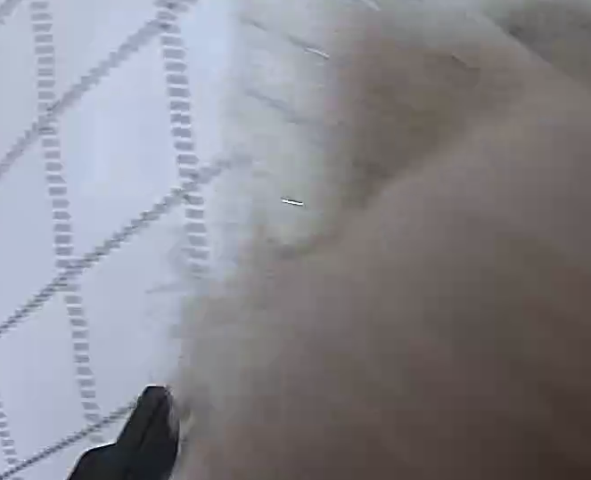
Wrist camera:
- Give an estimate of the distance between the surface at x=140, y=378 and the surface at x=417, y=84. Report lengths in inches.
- 5.0 in
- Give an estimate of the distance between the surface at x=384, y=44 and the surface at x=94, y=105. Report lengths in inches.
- 3.7 in
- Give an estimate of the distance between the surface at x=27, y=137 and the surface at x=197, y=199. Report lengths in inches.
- 2.8 in
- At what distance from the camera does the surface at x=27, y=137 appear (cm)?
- 17.5 cm
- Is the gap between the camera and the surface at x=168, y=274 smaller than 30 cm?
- yes
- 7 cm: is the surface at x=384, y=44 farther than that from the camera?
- yes
